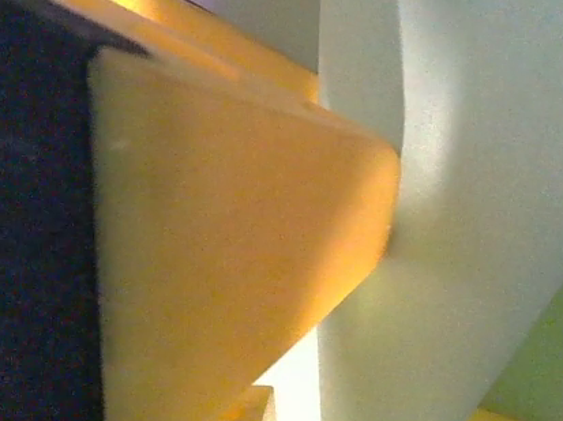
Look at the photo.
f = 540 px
How big is the depth gap between the surface at <304, 416> and the surface at <445, 326>?
[A] 1.1 inches
[B] 1.7 inches
[A]
Need depth of the surface at <280, 76> from the camera.
[A] 3.7 inches
[B] 5.2 inches
[A]
How far do you reckon the surface at <541, 418> is from the surface at <304, 416>?
[A] 1.3 inches
[B] 1.9 inches
[B]
Can you tell how far the surface at <537, 172> is from the camera?
[A] 2.8 inches
[B] 1.8 inches
[C] 4.3 inches
[A]
Compute the depth of the surface at <552, 147> in camera coordinates.
[A] 1.4 inches
[B] 2.7 inches
[C] 5.5 inches
[B]
Measured from the camera, is the surface at <541, 418> farther than the surface at <147, 413>?
[A] No
[B] Yes
[B]
How far is the surface at <537, 172> from the surface at <147, 413>?
[A] 1.5 inches
[B] 2.2 inches
[C] 1.1 inches
[B]
